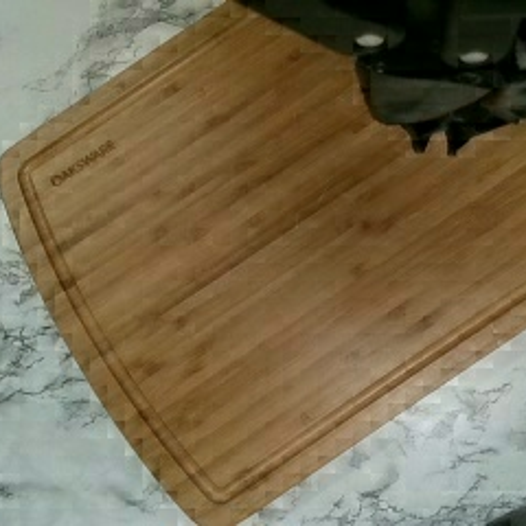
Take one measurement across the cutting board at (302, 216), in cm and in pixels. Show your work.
True size ≈ 28.5 cm
Endpoints: (179, 35), (422, 393)
Size in the image = √((422 − 179)² + (393 − 35)²) = 433 px
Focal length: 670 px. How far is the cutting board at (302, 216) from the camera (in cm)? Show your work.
Depth = focal length × true size ÷ size in the image = 670 × 28.5 ÷ 433 = 44.1 cm
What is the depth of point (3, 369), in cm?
45.0
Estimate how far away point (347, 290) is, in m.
0.430
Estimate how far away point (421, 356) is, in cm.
41.9
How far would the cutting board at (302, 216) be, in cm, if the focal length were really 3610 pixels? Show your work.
Depth = focal length × true size ÷ size in the image = 3610 × 28.5 ÷ 433 = 237.6 cm
